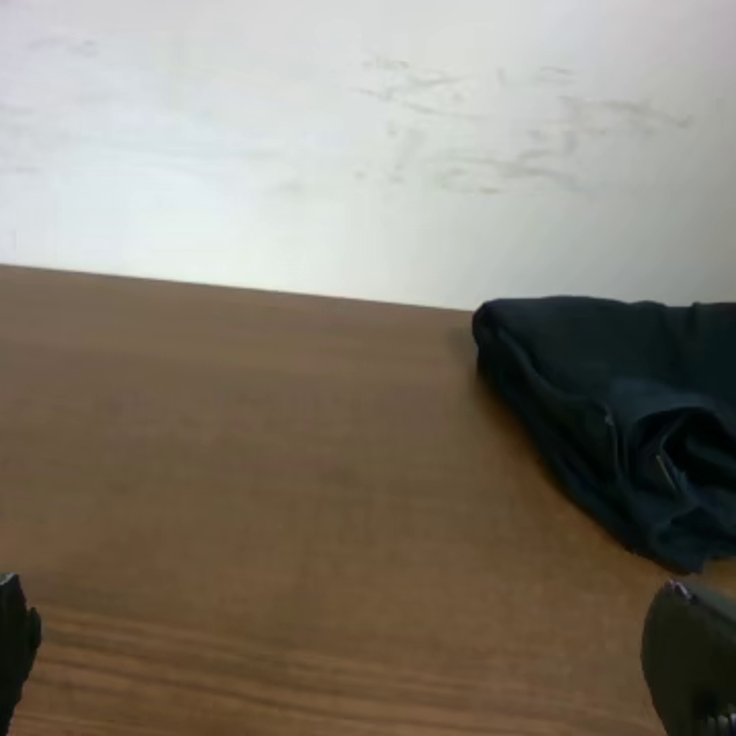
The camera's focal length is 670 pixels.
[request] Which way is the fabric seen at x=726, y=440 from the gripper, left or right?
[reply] right
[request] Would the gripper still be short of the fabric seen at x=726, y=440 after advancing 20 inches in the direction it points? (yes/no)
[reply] no
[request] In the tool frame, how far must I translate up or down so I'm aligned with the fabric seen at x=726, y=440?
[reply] down: 4.8 inches
